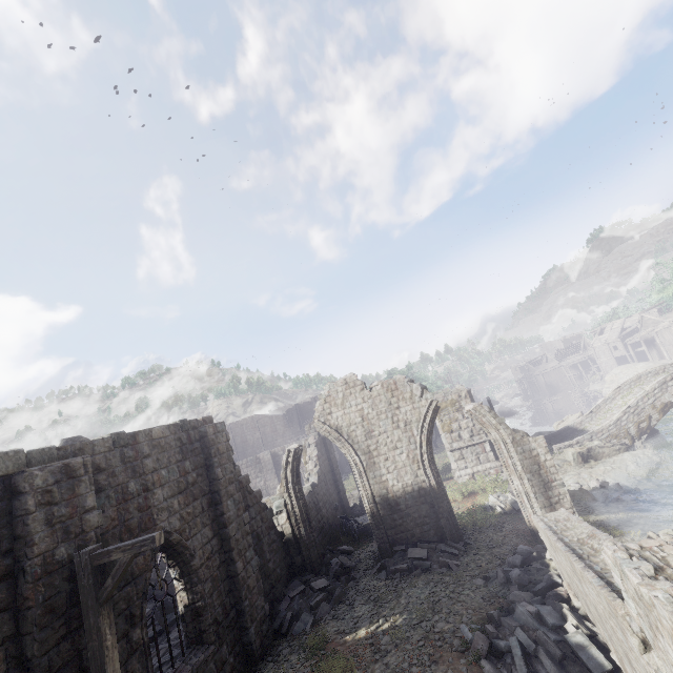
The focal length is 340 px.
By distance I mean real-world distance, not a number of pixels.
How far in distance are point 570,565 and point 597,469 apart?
56.1 ft

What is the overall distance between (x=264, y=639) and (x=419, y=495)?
714 cm

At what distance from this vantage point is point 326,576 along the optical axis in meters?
13.7

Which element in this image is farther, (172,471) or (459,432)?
(459,432)

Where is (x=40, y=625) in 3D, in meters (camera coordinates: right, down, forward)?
(-4.77, 4.65, 5.42)

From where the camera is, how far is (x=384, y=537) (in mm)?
13656

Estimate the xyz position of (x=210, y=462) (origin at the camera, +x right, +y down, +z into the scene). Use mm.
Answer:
(-4157, 4157, 11133)

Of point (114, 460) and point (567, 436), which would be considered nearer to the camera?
point (114, 460)

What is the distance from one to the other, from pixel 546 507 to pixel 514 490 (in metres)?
1.14

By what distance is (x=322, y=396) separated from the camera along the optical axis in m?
15.2

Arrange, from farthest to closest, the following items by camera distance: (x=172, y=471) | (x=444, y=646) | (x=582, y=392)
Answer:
(x=582, y=392), (x=172, y=471), (x=444, y=646)

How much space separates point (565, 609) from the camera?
7.34 metres

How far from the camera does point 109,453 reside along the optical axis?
7.97 m

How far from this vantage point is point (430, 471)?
13672 mm

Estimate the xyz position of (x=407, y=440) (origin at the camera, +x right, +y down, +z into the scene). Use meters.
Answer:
(2.99, 4.36, 14.17)

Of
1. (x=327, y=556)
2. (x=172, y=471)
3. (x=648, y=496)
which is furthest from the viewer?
(x=648, y=496)

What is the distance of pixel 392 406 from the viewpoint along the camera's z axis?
1450 cm

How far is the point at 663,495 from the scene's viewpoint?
16469 mm

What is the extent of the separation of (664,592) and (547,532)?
220 inches

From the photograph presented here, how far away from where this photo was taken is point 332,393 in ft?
49.7

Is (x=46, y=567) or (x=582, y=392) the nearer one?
(x=46, y=567)

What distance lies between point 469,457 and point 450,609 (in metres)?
14.9

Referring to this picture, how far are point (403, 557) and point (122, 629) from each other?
9.57 meters
